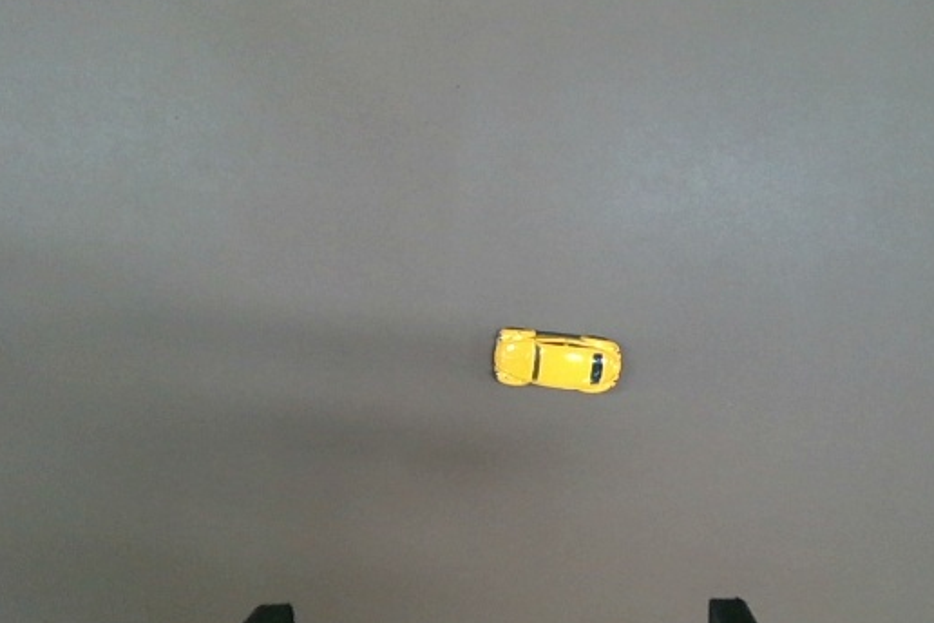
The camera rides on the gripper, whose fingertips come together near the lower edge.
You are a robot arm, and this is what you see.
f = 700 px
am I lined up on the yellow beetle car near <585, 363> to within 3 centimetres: No
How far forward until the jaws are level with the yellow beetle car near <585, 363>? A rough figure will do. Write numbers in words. Forty centimetres
